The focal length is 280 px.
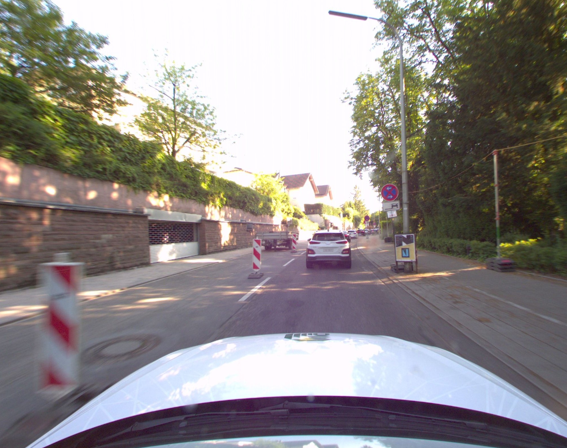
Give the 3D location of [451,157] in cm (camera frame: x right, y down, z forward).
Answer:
(721, -282, 1134)

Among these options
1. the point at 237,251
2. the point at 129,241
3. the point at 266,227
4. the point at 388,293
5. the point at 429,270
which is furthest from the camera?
the point at 266,227

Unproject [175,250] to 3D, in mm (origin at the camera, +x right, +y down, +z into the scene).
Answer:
(-6053, 1501, 16047)

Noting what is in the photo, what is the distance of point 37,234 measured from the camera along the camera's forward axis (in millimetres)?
8419

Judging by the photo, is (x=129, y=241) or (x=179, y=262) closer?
(x=129, y=241)

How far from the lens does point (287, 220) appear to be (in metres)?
38.9

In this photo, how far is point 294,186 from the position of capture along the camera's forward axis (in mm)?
64808

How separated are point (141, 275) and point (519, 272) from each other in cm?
1189

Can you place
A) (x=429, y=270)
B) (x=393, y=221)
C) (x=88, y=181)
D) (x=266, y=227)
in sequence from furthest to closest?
(x=393, y=221)
(x=266, y=227)
(x=88, y=181)
(x=429, y=270)

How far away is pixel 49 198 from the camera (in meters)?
9.48

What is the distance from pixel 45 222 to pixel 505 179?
49.5 feet

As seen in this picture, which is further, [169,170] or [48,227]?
[169,170]

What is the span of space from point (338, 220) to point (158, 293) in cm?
6713

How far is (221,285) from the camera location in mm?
7881

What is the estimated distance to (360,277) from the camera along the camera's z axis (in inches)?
338

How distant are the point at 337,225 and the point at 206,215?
174ft

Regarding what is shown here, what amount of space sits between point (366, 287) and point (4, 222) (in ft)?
31.1

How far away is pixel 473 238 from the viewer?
1125 centimetres

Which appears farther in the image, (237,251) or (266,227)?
(266,227)

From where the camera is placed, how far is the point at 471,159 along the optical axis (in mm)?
9819

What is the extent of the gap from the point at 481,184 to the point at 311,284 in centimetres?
763

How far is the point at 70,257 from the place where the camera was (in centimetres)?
934

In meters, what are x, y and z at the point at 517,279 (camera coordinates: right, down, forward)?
(5.71, 1.34, 6.29)
